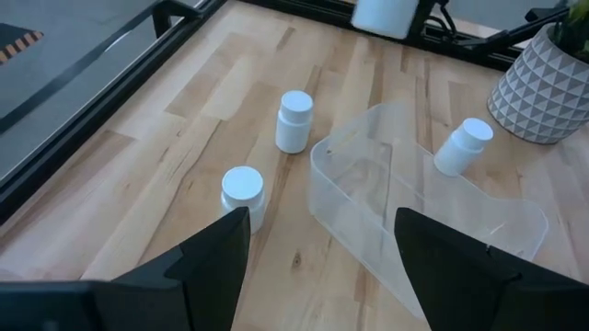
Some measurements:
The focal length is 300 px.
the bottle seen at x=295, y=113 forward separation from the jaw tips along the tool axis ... 24 centimeters.
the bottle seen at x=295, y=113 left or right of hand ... Left.
